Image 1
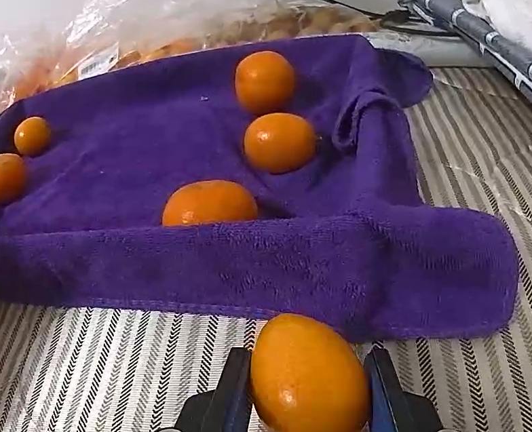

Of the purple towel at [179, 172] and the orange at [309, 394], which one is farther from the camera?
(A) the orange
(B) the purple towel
(B) the purple towel
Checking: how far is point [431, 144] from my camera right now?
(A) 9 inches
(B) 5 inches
(A) 9 inches
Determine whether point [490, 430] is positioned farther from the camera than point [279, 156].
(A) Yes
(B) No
(B) No
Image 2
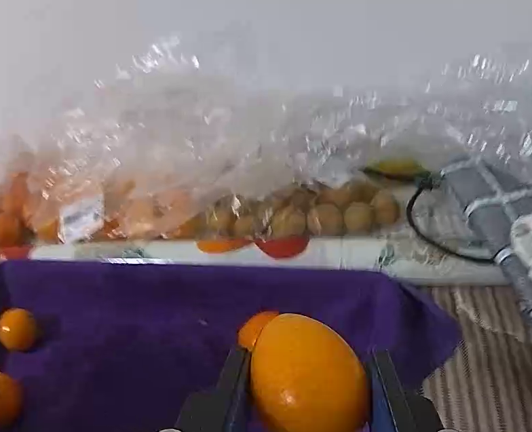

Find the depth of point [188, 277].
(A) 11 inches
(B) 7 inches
(A) 11 inches
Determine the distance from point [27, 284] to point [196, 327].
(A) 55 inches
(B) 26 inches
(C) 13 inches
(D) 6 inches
(D) 6 inches
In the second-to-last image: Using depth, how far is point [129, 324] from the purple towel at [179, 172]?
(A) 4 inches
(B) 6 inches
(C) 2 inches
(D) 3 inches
(A) 4 inches
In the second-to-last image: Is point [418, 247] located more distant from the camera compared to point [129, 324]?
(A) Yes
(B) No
(B) No
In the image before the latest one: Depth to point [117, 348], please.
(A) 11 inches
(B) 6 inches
(B) 6 inches
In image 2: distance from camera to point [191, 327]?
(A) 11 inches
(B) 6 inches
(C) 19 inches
(A) 11 inches
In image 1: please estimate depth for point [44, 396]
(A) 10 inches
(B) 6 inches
(B) 6 inches
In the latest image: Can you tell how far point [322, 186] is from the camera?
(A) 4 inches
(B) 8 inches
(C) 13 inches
(C) 13 inches
